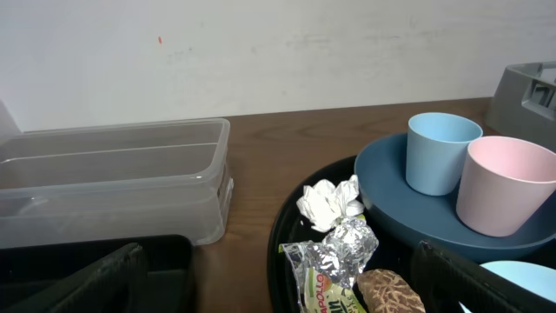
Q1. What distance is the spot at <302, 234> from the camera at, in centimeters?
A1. 31.0 centimeters

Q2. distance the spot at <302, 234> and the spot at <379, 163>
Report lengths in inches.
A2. 5.8 inches

